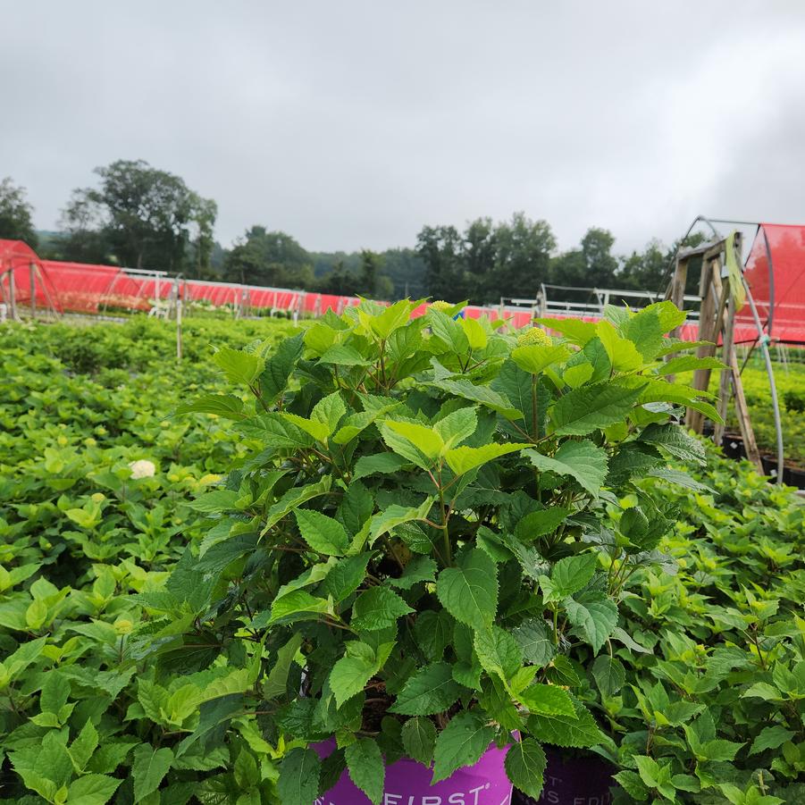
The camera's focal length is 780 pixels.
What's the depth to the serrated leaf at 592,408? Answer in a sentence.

The serrated leaf at 592,408 sits 949 mm from the camera.

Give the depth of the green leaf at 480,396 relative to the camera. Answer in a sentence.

From the look of it, the green leaf at 480,396 is 946 mm from the camera.

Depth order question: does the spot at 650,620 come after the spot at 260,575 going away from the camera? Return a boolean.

true

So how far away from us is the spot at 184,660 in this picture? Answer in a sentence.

The spot at 184,660 is at a depth of 1023 mm.

